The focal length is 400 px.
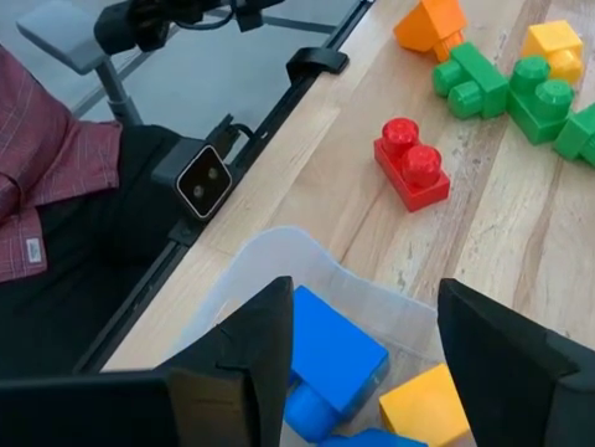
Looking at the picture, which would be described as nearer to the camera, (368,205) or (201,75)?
(368,205)

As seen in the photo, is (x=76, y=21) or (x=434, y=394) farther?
(x=76, y=21)

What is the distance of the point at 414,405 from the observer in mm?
183

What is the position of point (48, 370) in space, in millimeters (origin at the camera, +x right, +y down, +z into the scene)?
(-306, 182, 518)

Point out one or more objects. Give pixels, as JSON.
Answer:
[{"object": "clear plastic box", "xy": [265, 267]}]

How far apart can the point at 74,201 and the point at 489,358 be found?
0.652 meters

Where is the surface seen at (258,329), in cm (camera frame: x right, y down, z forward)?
(-0.7, 2.0, 7.5)

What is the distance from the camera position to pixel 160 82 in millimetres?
1935

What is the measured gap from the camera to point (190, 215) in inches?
11.85

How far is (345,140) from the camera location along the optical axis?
0.339 meters

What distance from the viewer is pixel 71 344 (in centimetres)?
53.0

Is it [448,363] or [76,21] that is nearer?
[448,363]

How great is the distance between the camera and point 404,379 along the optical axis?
0.223 metres

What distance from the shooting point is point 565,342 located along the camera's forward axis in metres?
0.066

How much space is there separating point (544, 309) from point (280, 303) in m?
0.208

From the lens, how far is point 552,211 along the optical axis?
259 millimetres

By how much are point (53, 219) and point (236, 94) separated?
1.287 metres

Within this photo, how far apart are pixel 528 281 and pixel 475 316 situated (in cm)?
19.2
